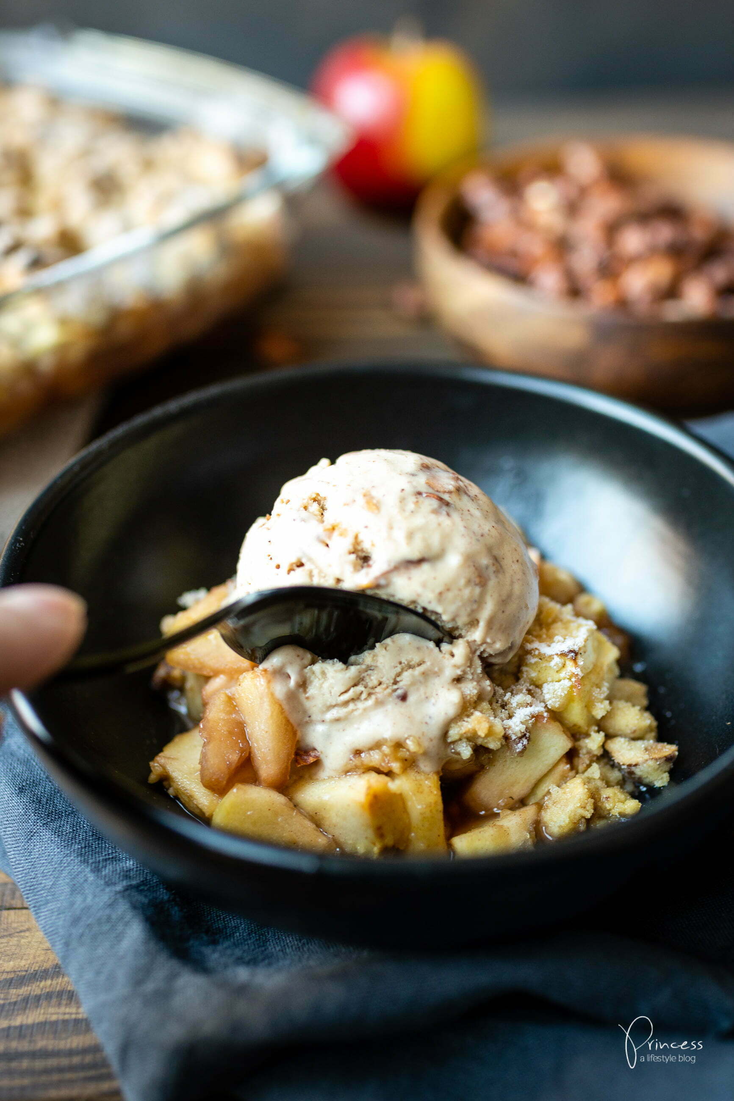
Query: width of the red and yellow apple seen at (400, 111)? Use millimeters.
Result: It's about 68 millimeters across.
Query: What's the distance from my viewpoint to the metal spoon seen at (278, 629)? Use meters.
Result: That's 0.243 meters.
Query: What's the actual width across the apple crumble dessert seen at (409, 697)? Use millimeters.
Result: Maybe 94 millimeters.
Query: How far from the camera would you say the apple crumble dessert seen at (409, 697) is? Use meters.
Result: About 0.245 meters from the camera.
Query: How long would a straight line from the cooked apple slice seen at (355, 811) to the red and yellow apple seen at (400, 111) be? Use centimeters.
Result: Looks like 34.0 centimeters.
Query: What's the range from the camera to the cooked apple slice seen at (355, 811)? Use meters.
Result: 0.231 meters or so.
